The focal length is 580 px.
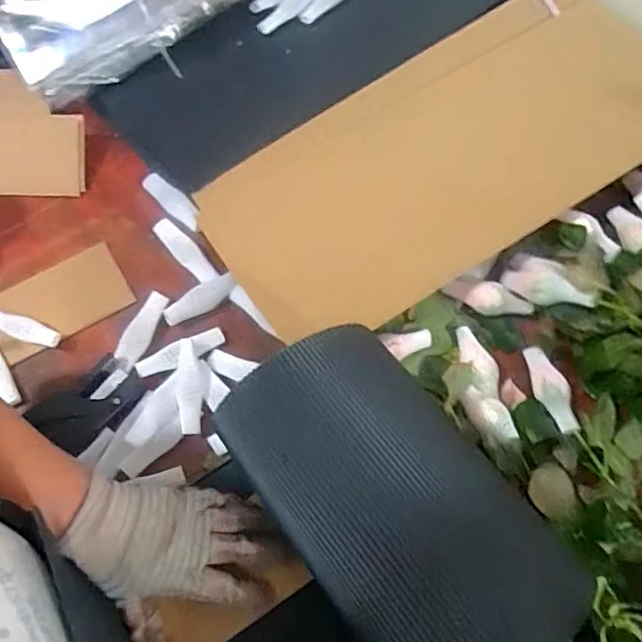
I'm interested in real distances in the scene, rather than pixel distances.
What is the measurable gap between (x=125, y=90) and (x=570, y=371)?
0.575 m

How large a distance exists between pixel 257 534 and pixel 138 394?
0.185 meters

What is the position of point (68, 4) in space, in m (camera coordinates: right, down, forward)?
(-0.259, -0.316, 0.589)

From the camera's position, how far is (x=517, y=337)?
0.592 metres

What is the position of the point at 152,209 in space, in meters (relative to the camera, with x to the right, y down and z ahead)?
(-0.186, -0.118, 0.625)

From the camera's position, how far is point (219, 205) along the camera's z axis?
2.048 ft

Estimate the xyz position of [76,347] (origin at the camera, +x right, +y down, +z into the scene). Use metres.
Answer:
(-0.245, 0.028, 0.552)

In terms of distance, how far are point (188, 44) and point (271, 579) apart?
0.593 meters

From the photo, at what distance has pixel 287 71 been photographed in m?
0.749

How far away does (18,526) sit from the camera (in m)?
0.293

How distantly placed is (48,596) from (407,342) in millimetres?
384

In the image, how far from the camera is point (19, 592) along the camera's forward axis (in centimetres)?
25.2

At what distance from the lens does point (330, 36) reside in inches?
29.57

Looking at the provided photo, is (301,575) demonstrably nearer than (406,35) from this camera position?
Yes

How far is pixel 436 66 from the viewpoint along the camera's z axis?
679 mm

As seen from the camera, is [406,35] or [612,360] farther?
[406,35]

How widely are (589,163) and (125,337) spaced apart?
27.33 inches

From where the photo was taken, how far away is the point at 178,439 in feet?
1.684

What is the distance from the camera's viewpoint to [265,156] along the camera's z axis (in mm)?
611

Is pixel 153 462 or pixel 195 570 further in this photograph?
pixel 153 462

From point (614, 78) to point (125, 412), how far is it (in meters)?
0.769

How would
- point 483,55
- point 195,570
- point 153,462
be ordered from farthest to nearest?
point 483,55 → point 153,462 → point 195,570

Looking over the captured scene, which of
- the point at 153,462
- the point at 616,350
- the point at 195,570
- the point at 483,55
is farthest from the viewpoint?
the point at 483,55
